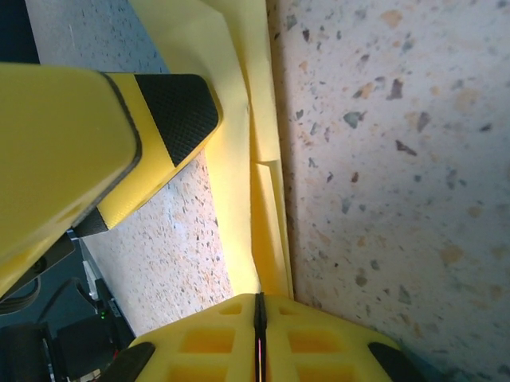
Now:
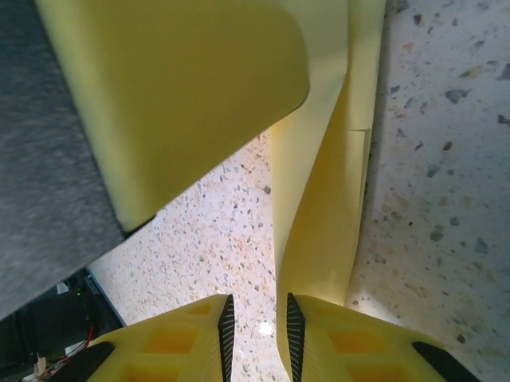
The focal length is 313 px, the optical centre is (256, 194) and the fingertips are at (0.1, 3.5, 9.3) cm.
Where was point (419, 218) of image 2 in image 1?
[342, 259]
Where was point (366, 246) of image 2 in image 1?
[303, 287]
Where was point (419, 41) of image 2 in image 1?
[311, 59]
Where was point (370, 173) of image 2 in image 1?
[293, 208]
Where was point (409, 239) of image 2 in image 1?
[338, 283]
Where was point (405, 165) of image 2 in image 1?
[321, 199]
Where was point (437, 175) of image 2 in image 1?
[351, 211]
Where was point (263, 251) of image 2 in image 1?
[224, 286]
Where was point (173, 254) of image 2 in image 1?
[162, 283]
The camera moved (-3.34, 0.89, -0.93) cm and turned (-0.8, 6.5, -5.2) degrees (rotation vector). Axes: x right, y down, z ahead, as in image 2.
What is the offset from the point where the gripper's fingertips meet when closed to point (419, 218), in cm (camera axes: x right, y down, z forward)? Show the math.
In image 1: (342, 259)
Lens distortion: small
With the camera's turn undone = (342, 259) rotated by (0.8, -6.5, 5.2) degrees = (299, 259)
Disparity in x = 299 − 419 = -120 px
Pixels from centre = 299 − 256 = 43 px
Depth = (focal length × move right − pixels from centre × move ahead) / disparity = (313 × (-3.34) − 43 × (-0.93)) / (-120) = (-1045.42 − (-39.99)) / (-120) = -1005.43 / (-120) = 8.4 cm
Right of the camera = (x − centre x) × depth / focal length = (419 − 256) × 8.4 / 313 = 4.4 cm
Down from the camera = (y − centre y) × depth / focal length = (218 − 194) × 8.4 / 313 = 0.6 cm
From the fingertips = (right, down, depth) − fingertips = (4.4, 0.6, 8.4) − (0.1, 3.5, 9.3) = (4.3, -2.9, -0.9) cm
If I closed now, would that point be between the fingertips? no
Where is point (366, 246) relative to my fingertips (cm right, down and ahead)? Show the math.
In image 1: (303, 287)
Lens distortion: small
With the camera's turn undone = (303, 287) rotated by (0.8, -6.5, 5.2) degrees = (259, 284)
Disparity in x = 259 − 366 = -107 px
Pixels from centre = 259 − 256 = 3 px
Depth = (focal length × move right − pixels from centre × move ahead) / disparity = (313 × (-3.34) − 3 × (-0.93)) / (-107) = (-1045.42 − (-2.79)) / (-107) = -1042.63 / (-107) = 9.7 cm
Right of the camera = (x − centre x) × depth / focal length = (366 − 256) × 9.7 / 313 = 3.4 cm
Down from the camera = (y − centre y) × depth / focal length = (246 − 194) × 9.7 / 313 = 1.6 cm
From the fingertips = (right, down, depth) − fingertips = (3.4, 1.6, 9.7) − (0.1, 3.5, 9.3) = (3.3, -1.9, 0.4) cm
If I closed now, would that point be between the fingertips? maybe
